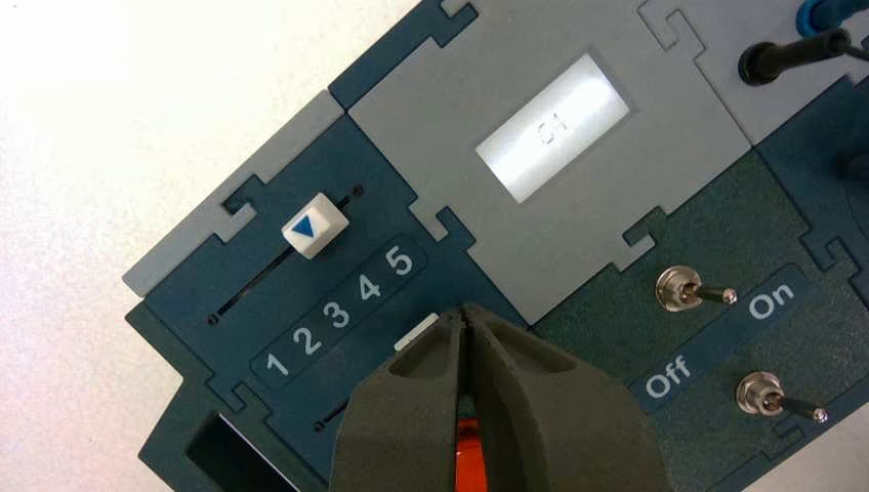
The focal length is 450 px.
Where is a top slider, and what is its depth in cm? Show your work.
Position in the image: (314, 227)
Endpoints: (293, 248), (335, 206)
Span in the image = sqrt((335 - 293)^2 + (248 - 206)^2) = 59 px
True span ≈ 1.9 cm
Distance from the camera = focal length * true span / span in the image = 450 * 1.9 / 59 = 14.5 cm
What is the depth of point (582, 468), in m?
0.07
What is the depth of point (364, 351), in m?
0.16
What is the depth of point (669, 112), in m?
0.15
